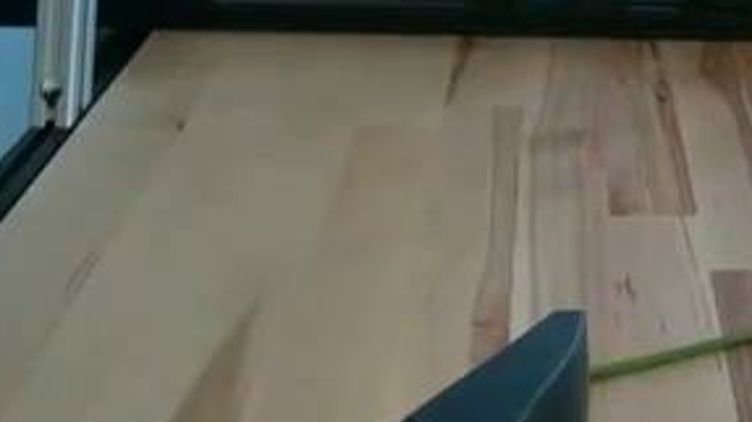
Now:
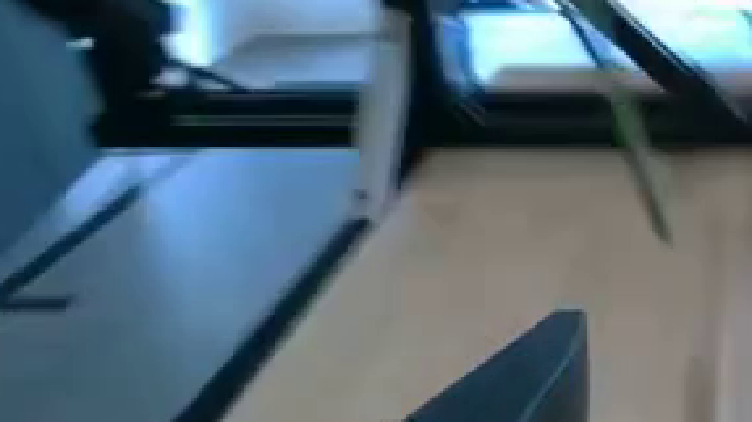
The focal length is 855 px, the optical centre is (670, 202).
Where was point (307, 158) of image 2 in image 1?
out of view
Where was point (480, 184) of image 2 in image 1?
[212, 77]
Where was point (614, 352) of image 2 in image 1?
[385, 295]
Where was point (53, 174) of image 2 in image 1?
out of view
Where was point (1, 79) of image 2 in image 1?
out of view
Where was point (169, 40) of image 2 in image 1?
out of view
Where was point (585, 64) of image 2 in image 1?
out of view
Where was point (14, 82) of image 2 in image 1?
out of view
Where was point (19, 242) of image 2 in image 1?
out of view
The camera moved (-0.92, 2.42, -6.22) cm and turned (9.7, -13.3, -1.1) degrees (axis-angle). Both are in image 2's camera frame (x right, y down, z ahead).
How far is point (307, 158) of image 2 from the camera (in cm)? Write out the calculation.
Same point in image 1: out of view, so can't triangulate
Depth ≈ 64.3 cm
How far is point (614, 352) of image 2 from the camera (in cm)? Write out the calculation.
Same point in image 1: (385, 295)
Lens distortion: small
With the camera's turn undone = (385, 295) rotated by (-9.7, 13.3, 1.1) degrees = (585, 434)
Shift in y = 434 - 352 = 82 px
Pixels from centre = 434 - 202 = 232 px
Depth = (focal length · move down - pixels from centre · move ahead) / shift = (855 · 2.42 - 232 · (-6.22)) / 82 = (2069.1 - (-1443.04)) / 82 = 3512.14 / 82 = 42.8 cm
